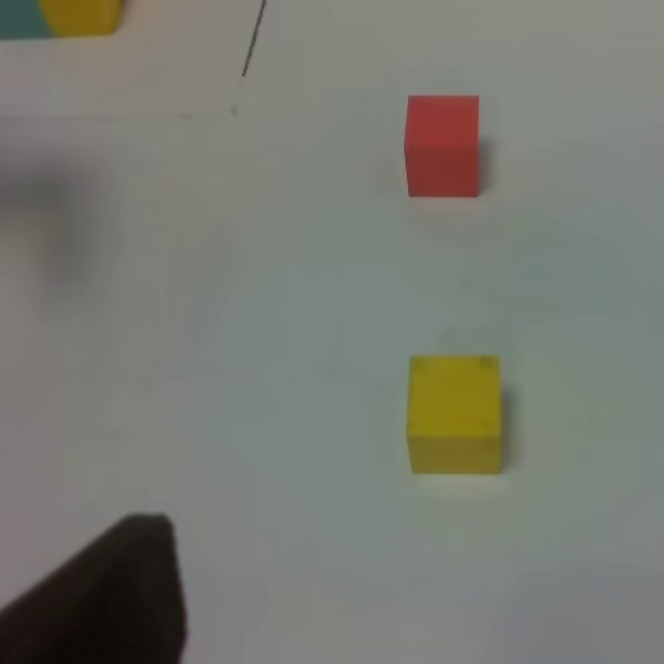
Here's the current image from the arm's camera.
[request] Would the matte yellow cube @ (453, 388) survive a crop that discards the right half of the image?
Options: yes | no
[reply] no
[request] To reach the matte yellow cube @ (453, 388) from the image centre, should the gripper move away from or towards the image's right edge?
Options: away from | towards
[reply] towards
